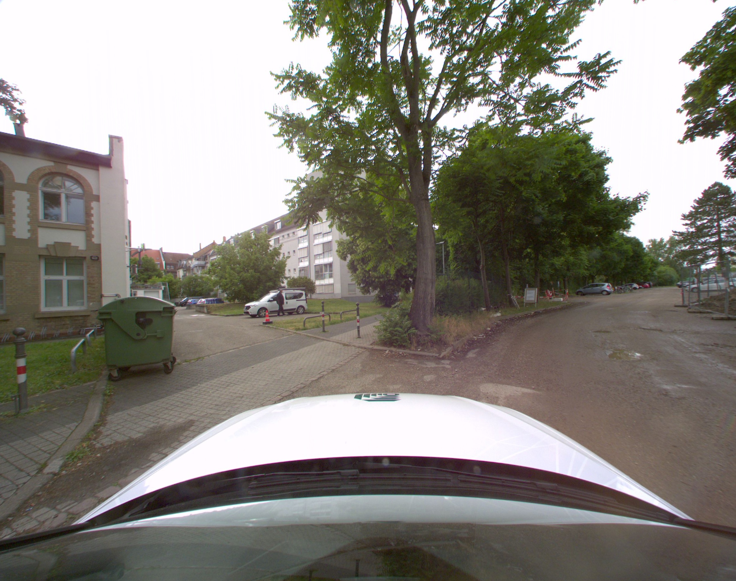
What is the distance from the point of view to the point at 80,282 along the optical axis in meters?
12.3

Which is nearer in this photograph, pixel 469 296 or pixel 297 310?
pixel 469 296

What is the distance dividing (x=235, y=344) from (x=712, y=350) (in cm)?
1123

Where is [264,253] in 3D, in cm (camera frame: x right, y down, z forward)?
(-1192, -384, 3020)

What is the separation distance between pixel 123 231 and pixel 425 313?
14.4 metres

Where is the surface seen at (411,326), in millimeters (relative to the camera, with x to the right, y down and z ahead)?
(962, 939, 6877)

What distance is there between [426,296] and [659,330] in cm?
724

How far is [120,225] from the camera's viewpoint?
496 inches

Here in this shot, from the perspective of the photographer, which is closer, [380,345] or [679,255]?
[380,345]

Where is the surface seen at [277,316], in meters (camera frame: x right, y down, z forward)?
(-6.27, 1.77, 18.12)

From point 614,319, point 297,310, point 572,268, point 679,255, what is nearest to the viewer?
point 614,319

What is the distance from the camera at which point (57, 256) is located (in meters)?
11.4

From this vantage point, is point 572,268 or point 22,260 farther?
point 572,268

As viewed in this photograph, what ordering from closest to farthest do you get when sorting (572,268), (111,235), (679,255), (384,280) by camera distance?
(111,235), (384,280), (572,268), (679,255)

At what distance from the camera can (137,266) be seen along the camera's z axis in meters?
15.3

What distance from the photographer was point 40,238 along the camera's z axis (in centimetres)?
1112

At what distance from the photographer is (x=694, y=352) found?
18.3 ft

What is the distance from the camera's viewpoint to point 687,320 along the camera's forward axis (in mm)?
9299

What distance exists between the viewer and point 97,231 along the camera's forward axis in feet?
40.0

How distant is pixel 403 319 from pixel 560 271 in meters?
31.8

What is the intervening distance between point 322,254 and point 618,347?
4199 centimetres

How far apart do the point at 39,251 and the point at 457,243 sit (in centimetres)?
1816

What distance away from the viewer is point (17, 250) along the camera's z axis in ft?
35.1
